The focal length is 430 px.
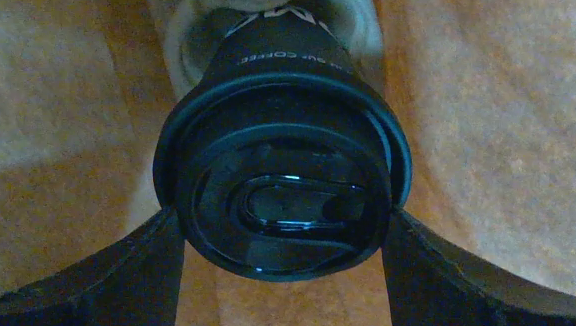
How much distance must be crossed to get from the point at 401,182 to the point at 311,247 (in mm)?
36

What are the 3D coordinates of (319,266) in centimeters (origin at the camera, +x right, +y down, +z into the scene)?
(1.0, 3.4, 14.3)

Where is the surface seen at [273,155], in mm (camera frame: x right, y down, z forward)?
(-4, -2, 124)

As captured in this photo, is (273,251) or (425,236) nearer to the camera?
(425,236)

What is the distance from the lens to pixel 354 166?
12.6 cm

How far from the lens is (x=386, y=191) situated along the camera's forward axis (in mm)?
128

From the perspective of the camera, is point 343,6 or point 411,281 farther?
point 343,6

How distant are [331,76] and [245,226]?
5.2 cm

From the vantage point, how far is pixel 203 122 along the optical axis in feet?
0.421

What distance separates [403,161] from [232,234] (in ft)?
0.194

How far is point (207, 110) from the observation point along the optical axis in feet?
0.425

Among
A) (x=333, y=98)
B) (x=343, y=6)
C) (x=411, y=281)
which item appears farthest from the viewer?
(x=343, y=6)

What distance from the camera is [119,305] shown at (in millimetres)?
84

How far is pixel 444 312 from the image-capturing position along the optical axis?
85 mm

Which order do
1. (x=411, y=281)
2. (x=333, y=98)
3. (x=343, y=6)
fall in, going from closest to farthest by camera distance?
(x=411, y=281), (x=333, y=98), (x=343, y=6)

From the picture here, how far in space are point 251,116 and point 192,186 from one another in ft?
0.090

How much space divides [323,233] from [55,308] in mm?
87

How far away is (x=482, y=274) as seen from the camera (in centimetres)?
8.5

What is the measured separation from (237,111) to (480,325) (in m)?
0.081

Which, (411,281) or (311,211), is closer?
(411,281)

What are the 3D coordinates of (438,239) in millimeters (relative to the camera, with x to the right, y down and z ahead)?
(37, 19, 107)

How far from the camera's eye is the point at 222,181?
0.128 m

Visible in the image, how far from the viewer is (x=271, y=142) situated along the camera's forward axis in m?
0.123
